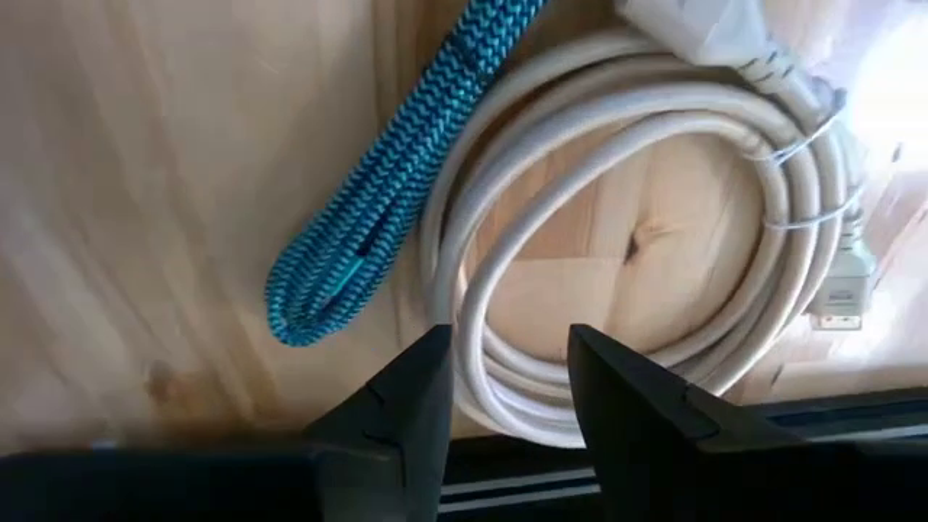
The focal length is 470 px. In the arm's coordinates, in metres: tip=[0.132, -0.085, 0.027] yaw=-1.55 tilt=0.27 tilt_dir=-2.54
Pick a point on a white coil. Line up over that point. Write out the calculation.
White coil: at (653, 247)
Spot straight below the gripper: (496, 272)
Offset right in the image ≈ 0.062 m
Offset up in the image ≈ -0.012 m, ignoring height (the point only appears above the landing spot because of the viewpoint)
Image right, in the arm's axes = (cos(yaw), sin(yaw)) = (cos(-1.55), sin(-1.55)) = (0.021, -1.000)
Image up, in the arm's axes = (-sin(yaw), cos(yaw)) = (1.000, 0.021)
Move = offset right * image right + offset up * image up = 0.062 * (0.021, -1.000) + (-0.012) * (1.000, 0.021) = (-0.011, -0.062) m
Goal = tip + move = (0.132, -0.085) + (-0.011, -0.062) = (0.121, -0.147) m
Length of the move = sqrt((-0.011)^2 + (-0.062)^2) = 0.063 m
Lined up already (within 0.02 m)? 0.063 >= 0.02, so no
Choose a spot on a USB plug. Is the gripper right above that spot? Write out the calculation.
USB plug: at (848, 283)
Spot straight below the gripper: (496, 272)
Offset right in the image ≈ 0.135 m
Offset up in the image ≈ -0.025 m
Image right, in the arm's axes = (cos(yaw), sin(yaw)) = (cos(-1.55), sin(-1.55)) = (0.021, -1.000)
Image up, in the arm's axes = (-sin(yaw), cos(yaw)) = (1.000, 0.021)
Move = offset right * image right + offset up * image up = 0.135 * (0.021, -1.000) + (-0.025) * (1.000, 0.021) = (-0.022, -0.136) m
Goal = tip + move = (0.132, -0.085) + (-0.022, -0.136) = (0.110, -0.221) m
Length of the move = sqrt((-0.022)^2 + (-0.136)^2) = 0.138 m
Lined up (within 0.02 m)? 0.138 >= 0.02, so no
